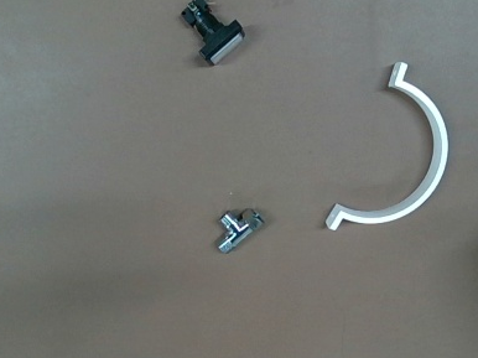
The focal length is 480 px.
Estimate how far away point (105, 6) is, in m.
0.50
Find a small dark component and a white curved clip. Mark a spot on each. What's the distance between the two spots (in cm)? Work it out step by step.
Small dark component: pixel (221, 39), depth ≈ 48.2 cm
White curved clip: pixel (421, 193), depth ≈ 53.0 cm
Gap across the image ≈ 26.9 cm
Depth gap = 53.0 - 48.2 = 4.8 cm
Straight-line distance = √(gap across the image² + depth gap²) = √(26.9² + 4.8²) = 27.3 cm
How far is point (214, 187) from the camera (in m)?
0.54
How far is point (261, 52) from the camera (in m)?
0.52
